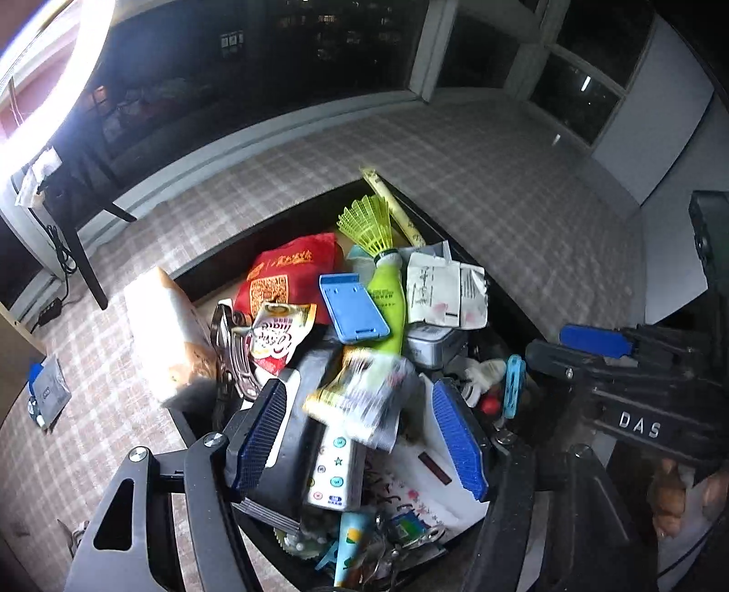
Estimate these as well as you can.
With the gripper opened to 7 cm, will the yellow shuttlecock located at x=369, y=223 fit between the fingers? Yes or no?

yes

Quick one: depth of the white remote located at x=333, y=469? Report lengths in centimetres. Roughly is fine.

Close to 13 cm.

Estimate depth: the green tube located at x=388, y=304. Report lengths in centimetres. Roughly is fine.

The depth is 20 cm.

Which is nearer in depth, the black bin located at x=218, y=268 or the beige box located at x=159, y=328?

The beige box, by the look of it.

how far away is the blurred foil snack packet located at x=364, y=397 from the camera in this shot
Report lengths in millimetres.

About 138 mm from the camera.

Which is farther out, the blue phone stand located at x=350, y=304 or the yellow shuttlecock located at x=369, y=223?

The farther one is the yellow shuttlecock.

